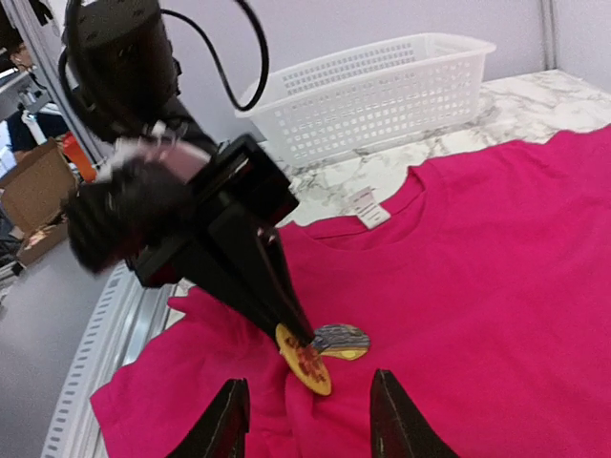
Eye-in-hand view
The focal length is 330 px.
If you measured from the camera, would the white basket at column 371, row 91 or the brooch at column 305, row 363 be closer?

brooch

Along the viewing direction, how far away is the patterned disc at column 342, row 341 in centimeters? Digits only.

21.5

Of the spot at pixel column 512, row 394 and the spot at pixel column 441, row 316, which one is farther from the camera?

spot at pixel column 441, row 316

